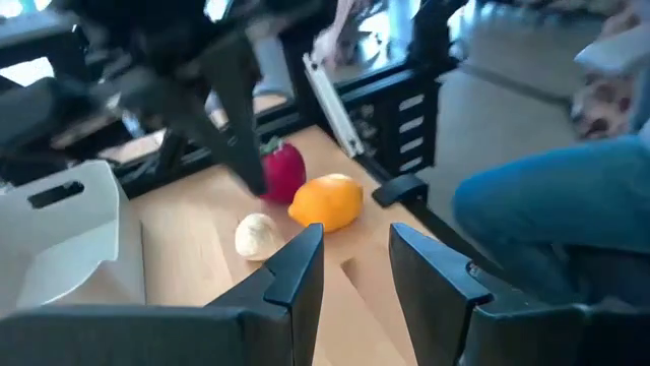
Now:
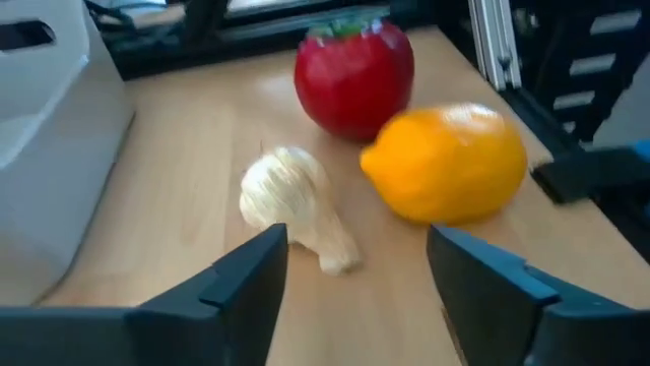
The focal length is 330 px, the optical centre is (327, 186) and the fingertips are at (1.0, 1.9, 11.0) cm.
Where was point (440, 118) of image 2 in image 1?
[317, 185]
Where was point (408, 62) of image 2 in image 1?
[300, 159]
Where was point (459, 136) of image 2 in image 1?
[326, 190]
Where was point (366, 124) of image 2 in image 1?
[288, 194]
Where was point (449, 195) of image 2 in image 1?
[331, 216]
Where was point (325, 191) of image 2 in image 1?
[275, 230]
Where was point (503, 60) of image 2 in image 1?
[351, 141]
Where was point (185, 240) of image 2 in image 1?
[206, 278]
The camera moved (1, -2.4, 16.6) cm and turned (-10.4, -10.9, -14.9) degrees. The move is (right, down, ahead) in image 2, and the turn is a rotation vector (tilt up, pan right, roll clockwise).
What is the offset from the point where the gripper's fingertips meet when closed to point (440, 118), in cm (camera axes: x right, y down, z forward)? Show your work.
Same point in image 1: (317, 185)
Lens distortion: small
Corrected for the turn = (317, 185) rotated by (10.4, 10.9, 14.9) degrees = (389, 130)
Shift in x = 389 - 440 = -51 px
Pixels from centre = 389 - 327 = 62 px
Depth = (focal length * move right - pixels from centre * move ahead) / shift = (330 * 1 - 62 * 16.6) / (-51) = (330 - 1029.2) / (-51) = -699.2 / (-51) = 13.7 cm
Right of the camera = (x - centre x) * depth / focal length = (440 - 327) * 13.7 / 330 = 4.7 cm
Down from the camera = (y - centre y) * depth / focal length = (118 - 186) * 13.7 / 330 = -2.8 cm
Offset = (right, down, depth) - fingertips = (4.7, -2.8, 13.7) - (1.0, 1.9, 11.0) = (3.7, -4.7, 2.7) cm
Would closing now pinch that exact spot? no
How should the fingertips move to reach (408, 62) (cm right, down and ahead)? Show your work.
Same point in image 1: (300, 159)
Lens distortion: small
Corrected for the turn = (300, 159) rotated by (10.4, 10.9, 14.9) degrees = (379, 99)
Shift in y = 99 - 62 = 37 px
Pixels from centre = 99 - 186 = -87 px
Depth = (focal length * move down - pixels from centre * move ahead) / shift = (330 * (-2.4) - (-87) * 16.6) / 37 = (-792 - (-1444.2)) / 37 = 652.2 / 37 = 17.6 cm
Right of the camera = (x - centre x) * depth / focal length = (408 - 327) * 17.6 / 330 = 4.3 cm
Down from the camera = (y - centre y) * depth / focal length = (62 - 186) * 17.6 / 330 = -6.6 cm
Offset = (right, down, depth) - fingertips = (4.3, -6.6, 17.6) - (1.0, 1.9, 11.0) = (3.3, -8.5, 6.6) cm
Would closing now pinch that exact spot? no
